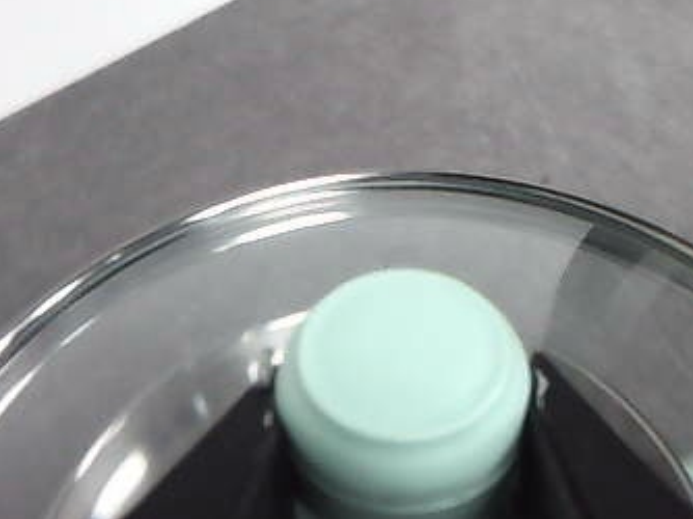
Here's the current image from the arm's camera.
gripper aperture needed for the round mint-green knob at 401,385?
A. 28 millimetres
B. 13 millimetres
A. 28 millimetres
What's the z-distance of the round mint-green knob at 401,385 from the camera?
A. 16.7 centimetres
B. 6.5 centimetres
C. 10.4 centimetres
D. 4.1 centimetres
C. 10.4 centimetres
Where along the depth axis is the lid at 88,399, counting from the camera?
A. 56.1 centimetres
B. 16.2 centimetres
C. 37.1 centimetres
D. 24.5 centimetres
B. 16.2 centimetres
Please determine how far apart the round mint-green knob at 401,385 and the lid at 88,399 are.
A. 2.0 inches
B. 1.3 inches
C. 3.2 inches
C. 3.2 inches
